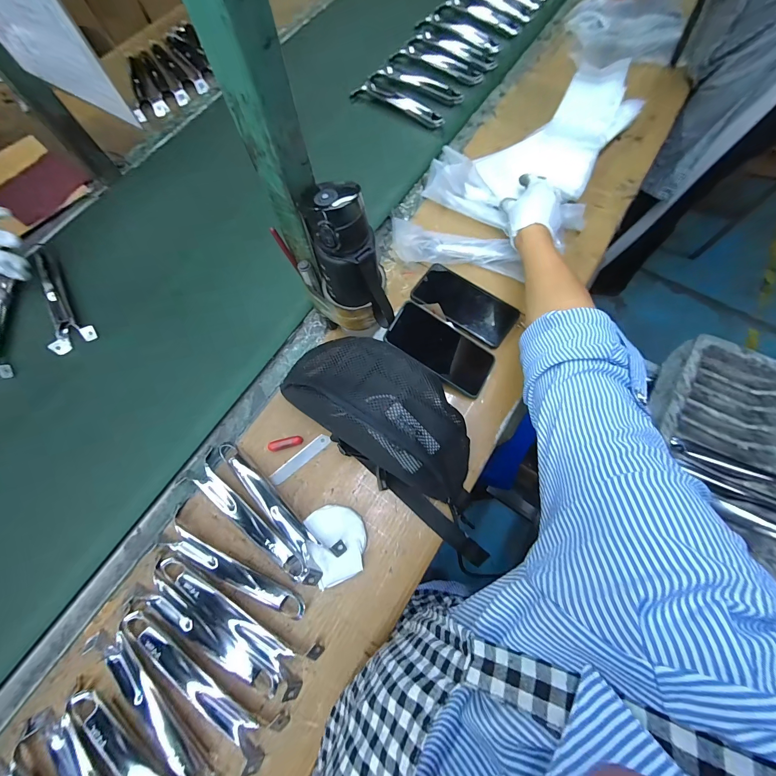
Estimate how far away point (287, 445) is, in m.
0.465
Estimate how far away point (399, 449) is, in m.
0.378
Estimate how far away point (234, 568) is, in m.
0.401
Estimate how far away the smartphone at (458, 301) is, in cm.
53.2
